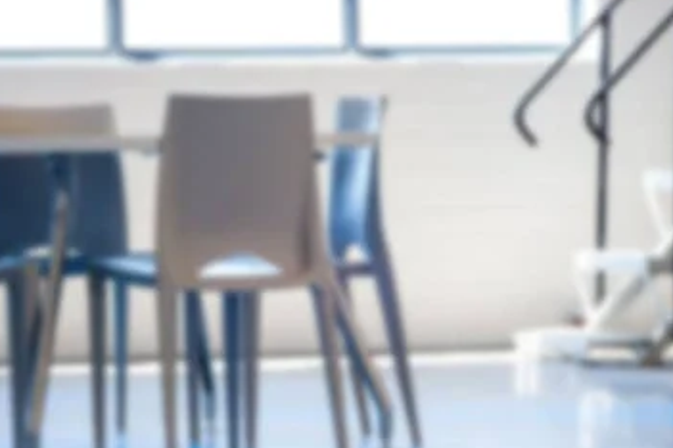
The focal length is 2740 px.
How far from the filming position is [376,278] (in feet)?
22.5

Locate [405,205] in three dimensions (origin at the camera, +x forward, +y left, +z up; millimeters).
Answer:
(10788, -271, 72)

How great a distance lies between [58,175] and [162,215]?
1.61ft

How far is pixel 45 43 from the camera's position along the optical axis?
422 inches

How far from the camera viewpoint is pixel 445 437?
7.08m

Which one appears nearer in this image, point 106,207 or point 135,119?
point 106,207

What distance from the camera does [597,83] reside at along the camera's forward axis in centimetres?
1089

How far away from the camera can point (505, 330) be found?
10855 mm

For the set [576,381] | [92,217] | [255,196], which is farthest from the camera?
[576,381]

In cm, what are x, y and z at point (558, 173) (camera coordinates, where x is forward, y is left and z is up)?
(1088, -88, 20)

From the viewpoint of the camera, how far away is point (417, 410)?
23.9ft

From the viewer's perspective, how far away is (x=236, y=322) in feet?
22.3

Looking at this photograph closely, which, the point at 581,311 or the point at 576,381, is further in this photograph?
the point at 581,311

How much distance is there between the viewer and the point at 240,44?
35.8 ft

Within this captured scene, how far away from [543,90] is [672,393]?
8.66ft

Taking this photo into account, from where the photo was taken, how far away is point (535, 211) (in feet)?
35.6

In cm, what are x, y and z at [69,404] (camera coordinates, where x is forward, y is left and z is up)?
(843, 82, -56)

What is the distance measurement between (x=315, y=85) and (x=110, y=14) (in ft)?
2.81

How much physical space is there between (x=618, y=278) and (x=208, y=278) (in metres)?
5.12

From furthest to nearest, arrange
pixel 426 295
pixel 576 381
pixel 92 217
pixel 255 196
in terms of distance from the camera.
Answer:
pixel 426 295, pixel 576 381, pixel 92 217, pixel 255 196

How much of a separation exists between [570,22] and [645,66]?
16.2 inches

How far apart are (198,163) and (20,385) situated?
2.85 feet

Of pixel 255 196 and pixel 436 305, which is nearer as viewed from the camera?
pixel 255 196
